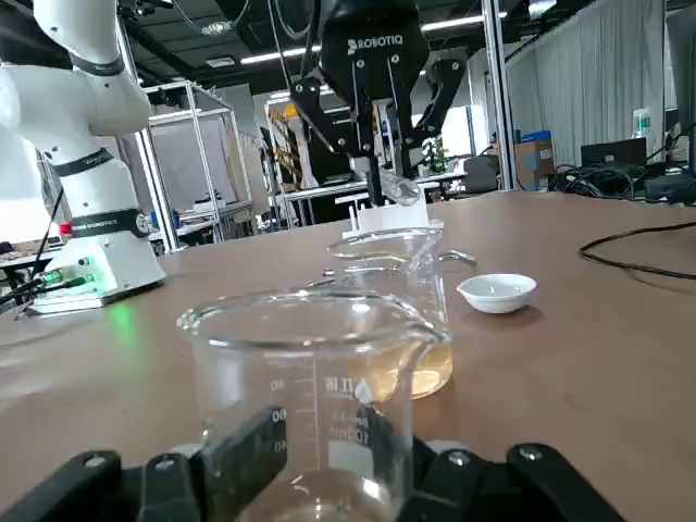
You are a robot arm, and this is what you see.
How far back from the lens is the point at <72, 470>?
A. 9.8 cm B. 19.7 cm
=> A.
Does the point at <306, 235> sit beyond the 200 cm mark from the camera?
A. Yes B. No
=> B.
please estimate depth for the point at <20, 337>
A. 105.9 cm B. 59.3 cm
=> B.
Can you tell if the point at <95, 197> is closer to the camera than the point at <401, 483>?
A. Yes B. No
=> B.
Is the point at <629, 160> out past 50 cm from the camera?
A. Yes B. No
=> A.
